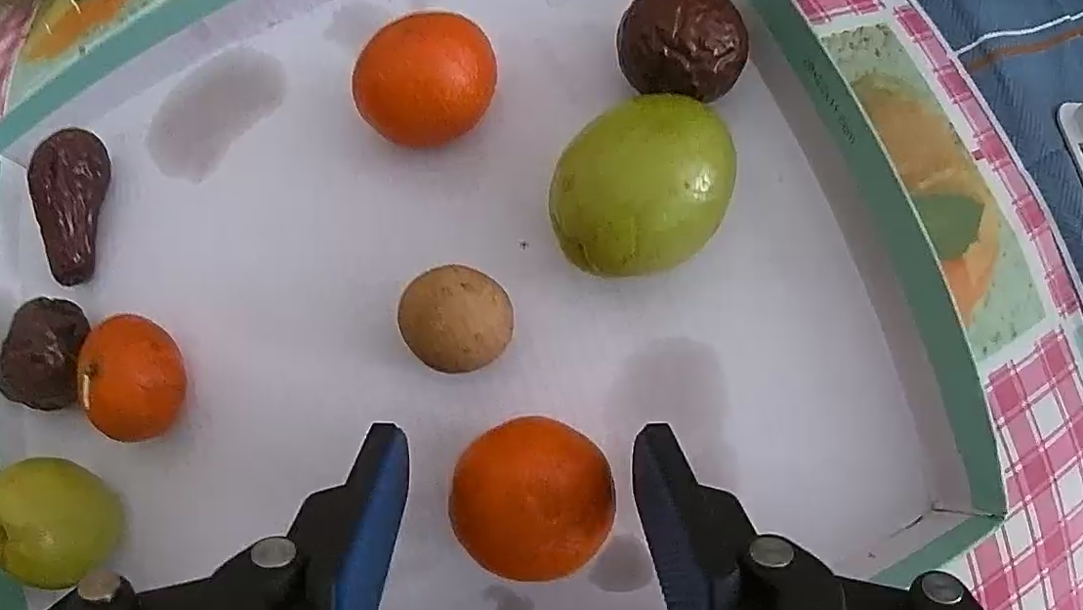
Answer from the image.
Which of the orange at pixel column 531, row 502 and the dark round fruit at pixel column 678, row 35 is at the greater distance from the camera? -> the dark round fruit
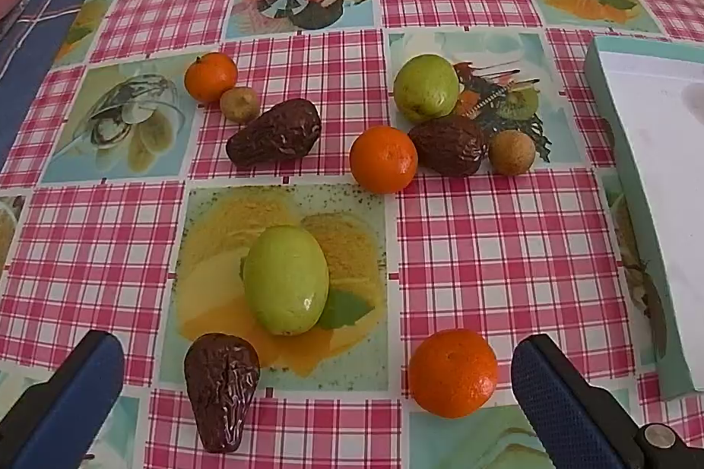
Which of the small orange at pixel column 210, row 74 and the green fruit at pixel column 286, row 280 is at the greater distance from the camera? -> the small orange
